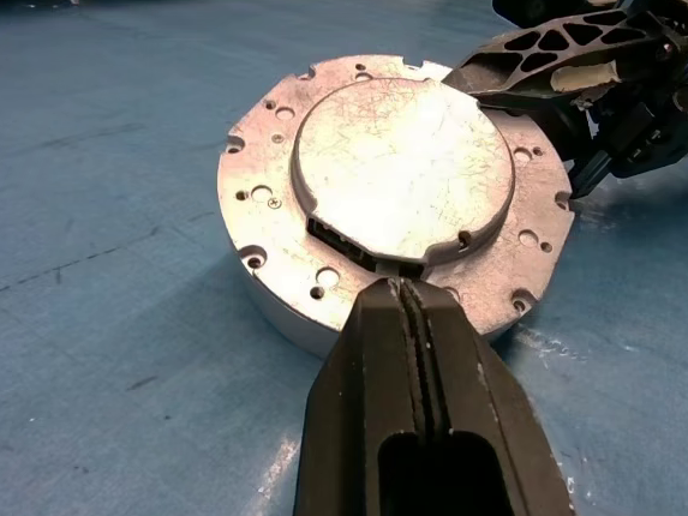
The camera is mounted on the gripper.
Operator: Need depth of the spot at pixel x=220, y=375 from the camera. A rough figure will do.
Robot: Around 5in.
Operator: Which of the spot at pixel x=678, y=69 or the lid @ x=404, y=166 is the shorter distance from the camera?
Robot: The lid @ x=404, y=166.
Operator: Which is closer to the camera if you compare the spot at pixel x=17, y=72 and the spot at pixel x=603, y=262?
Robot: The spot at pixel x=603, y=262.
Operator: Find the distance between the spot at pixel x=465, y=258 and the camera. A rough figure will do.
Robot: Around 5in.
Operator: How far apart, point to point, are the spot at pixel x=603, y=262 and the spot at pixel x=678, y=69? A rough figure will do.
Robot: Around 3in.
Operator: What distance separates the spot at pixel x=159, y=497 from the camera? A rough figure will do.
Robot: Around 4in.
